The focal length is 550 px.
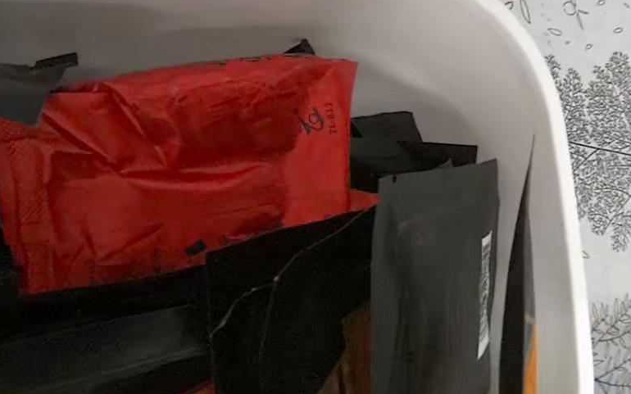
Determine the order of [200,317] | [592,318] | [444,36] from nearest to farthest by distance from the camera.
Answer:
[200,317] < [444,36] < [592,318]

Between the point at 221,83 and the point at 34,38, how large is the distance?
58 millimetres

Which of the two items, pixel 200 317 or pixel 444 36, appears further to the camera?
pixel 444 36

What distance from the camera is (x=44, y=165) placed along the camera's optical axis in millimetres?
155

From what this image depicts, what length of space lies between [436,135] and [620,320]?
0.12 meters

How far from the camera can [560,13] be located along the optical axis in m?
0.23

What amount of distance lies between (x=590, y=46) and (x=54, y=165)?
0.21 metres

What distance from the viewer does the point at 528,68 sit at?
155 millimetres

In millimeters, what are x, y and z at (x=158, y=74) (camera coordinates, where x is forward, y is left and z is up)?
(154, 36, 29)

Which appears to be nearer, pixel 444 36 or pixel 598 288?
pixel 444 36

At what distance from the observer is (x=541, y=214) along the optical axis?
160mm

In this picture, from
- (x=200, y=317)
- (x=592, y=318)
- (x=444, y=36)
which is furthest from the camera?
(x=592, y=318)

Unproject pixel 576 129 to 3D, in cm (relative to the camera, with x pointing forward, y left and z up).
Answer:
(22.9, -11.6, 2.8)

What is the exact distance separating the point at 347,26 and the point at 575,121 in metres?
0.12

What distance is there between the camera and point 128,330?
14.6cm

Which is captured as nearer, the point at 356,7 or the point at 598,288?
the point at 356,7

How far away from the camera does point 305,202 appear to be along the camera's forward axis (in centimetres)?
15.5

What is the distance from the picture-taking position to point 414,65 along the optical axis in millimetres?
192

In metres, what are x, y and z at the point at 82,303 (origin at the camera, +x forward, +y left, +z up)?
(0.145, 0.046, -0.020)

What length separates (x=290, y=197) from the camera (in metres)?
0.15

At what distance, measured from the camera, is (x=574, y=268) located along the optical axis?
0.15 m

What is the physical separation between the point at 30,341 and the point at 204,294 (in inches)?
1.26
